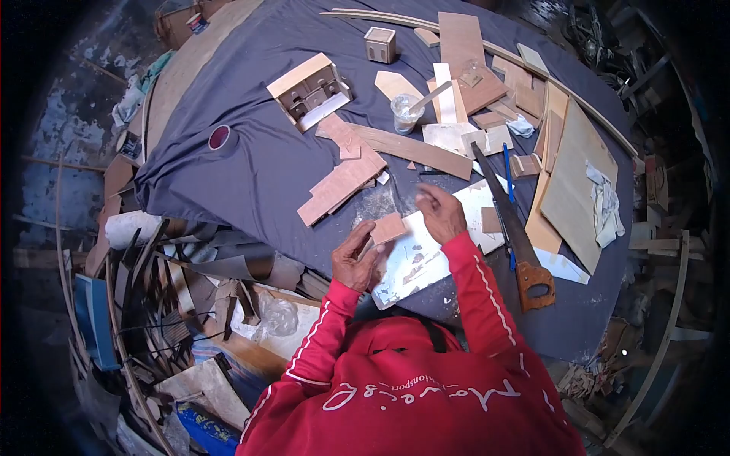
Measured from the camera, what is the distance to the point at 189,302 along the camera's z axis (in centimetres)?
87.8

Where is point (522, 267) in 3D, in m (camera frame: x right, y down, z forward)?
(0.351, 0.074, 0.457)

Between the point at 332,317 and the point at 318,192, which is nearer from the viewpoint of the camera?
the point at 332,317

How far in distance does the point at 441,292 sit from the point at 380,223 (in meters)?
0.223

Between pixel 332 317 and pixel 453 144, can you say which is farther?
pixel 453 144

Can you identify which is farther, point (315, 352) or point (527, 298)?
point (527, 298)

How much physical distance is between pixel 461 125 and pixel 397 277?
39.7 centimetres

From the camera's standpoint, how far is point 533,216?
0.466m

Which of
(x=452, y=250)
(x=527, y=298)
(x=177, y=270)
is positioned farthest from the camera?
(x=177, y=270)

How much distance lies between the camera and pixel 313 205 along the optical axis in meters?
0.500

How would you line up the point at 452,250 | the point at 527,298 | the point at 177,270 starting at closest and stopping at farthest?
the point at 452,250 → the point at 527,298 → the point at 177,270

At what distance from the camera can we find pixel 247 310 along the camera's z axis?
3.142 ft

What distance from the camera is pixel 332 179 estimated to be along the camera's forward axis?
0.506 metres

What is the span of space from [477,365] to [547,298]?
35.3cm

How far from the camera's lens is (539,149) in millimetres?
465

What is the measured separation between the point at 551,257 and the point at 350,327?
0.536 meters

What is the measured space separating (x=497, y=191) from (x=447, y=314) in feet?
0.994

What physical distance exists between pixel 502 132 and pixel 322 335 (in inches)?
24.27

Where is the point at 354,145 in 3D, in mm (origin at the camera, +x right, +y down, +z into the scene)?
(-36, -203, 503)

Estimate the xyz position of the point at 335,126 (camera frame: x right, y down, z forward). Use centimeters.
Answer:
(-8.4, -26.4, 51.7)

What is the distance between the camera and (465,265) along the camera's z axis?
0.338m

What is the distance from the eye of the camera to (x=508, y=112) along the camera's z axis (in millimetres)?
503

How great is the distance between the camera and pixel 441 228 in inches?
14.31
